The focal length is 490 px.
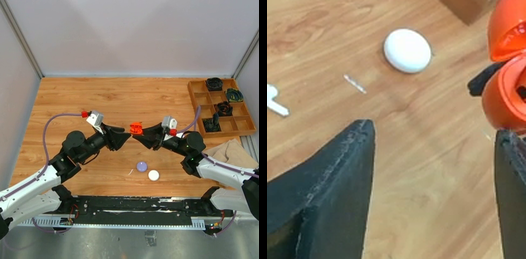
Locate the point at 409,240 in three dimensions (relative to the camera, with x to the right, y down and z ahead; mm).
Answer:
(11, 89, 410)

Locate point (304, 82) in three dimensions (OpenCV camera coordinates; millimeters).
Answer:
(-82, -43, 445)

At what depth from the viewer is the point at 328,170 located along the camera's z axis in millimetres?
107

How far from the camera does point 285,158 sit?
0.402 meters

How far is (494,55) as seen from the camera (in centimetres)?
13.7

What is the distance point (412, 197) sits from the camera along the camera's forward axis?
43.1 cm

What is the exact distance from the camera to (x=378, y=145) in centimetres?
44.5

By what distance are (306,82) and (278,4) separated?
92 mm

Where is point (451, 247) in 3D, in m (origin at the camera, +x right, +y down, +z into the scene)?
(0.047, 0.098, 0.423)

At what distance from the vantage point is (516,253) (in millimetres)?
112

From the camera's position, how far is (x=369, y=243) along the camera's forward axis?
1.297ft

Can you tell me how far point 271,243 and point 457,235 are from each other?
1.236 feet

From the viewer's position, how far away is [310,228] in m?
0.086

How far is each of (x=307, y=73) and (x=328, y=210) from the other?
367 millimetres

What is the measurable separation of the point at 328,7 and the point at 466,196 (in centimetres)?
23.6

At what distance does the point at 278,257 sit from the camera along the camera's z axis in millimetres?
71

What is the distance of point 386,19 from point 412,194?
0.660 ft
